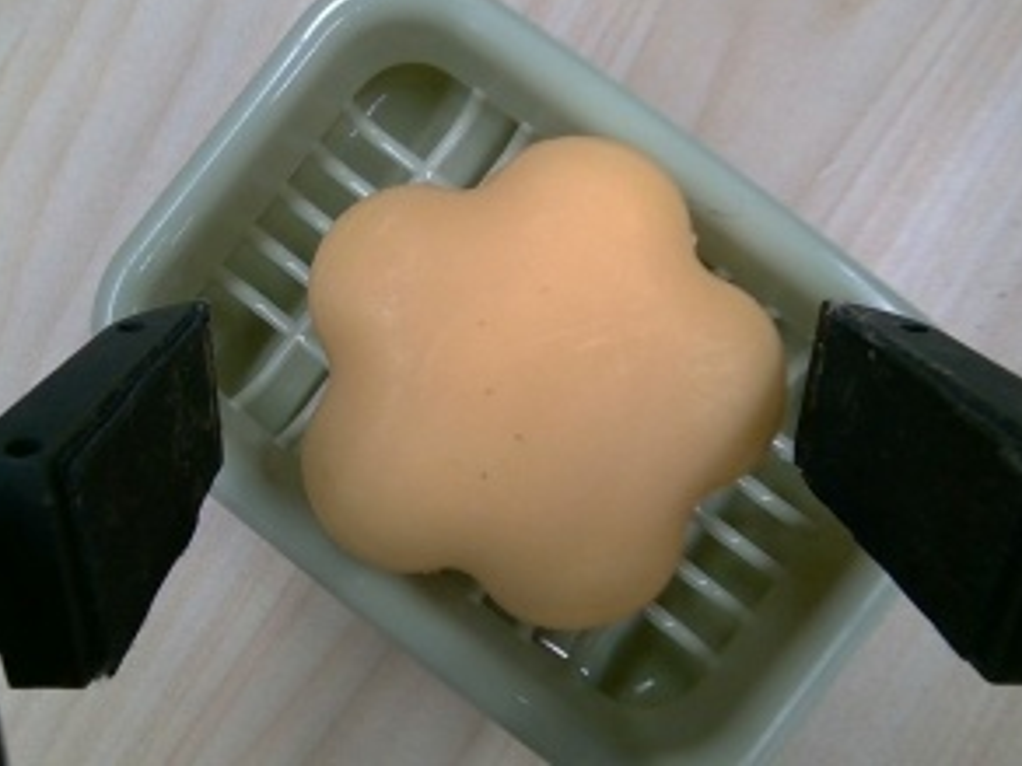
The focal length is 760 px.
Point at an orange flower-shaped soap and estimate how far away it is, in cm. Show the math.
Location: (551, 396)
Endpoints: (309, 285), (762, 453)
Size in the image = √((762 − 309)² + (453 − 285)²) = 483 px
True size ≈ 5.7 cm
Distance = focal length × true size / size in the image = 760 × 5.7 / 483 = 9.0 cm
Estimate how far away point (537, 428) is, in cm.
8.4
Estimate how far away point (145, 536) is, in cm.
7.9
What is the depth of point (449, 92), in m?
0.131
